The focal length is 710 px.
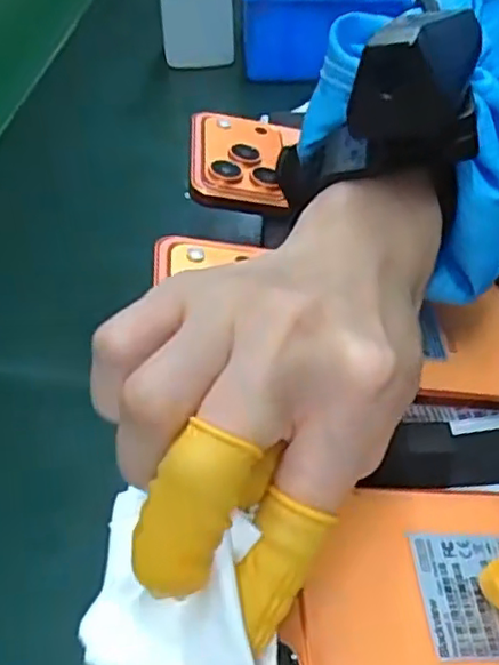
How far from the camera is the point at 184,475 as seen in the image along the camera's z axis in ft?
0.503

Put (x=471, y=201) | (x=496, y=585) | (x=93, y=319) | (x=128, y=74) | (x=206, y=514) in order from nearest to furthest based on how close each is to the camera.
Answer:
(x=206, y=514) → (x=496, y=585) → (x=471, y=201) → (x=93, y=319) → (x=128, y=74)

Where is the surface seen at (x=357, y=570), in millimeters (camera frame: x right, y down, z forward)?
(33, 73, 215)

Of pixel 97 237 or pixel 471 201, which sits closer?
pixel 471 201

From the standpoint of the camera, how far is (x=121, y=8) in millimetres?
585

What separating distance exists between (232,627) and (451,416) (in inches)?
5.84

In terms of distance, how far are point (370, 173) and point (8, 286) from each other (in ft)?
0.641

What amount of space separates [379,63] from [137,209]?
0.695 ft

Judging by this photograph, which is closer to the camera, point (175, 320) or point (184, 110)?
point (175, 320)

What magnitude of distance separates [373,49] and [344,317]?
0.280ft

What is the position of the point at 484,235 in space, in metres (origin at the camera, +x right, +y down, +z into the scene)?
(0.088, -0.036, 0.260)

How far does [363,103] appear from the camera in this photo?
0.723 feet

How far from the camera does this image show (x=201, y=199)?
1.103ft

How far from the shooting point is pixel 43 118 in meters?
0.470

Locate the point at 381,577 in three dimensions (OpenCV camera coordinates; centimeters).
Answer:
(4.1, 7.5, 21.6)

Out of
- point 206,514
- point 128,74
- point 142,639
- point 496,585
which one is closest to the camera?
point 206,514

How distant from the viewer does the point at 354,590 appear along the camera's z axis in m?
0.211

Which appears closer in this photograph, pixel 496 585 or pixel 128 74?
pixel 496 585

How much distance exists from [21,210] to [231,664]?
27.4 centimetres

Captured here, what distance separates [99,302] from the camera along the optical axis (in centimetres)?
36.0

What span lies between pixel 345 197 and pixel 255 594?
137 millimetres

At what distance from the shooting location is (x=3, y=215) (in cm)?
37.4

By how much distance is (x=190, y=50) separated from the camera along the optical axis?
1.699 feet
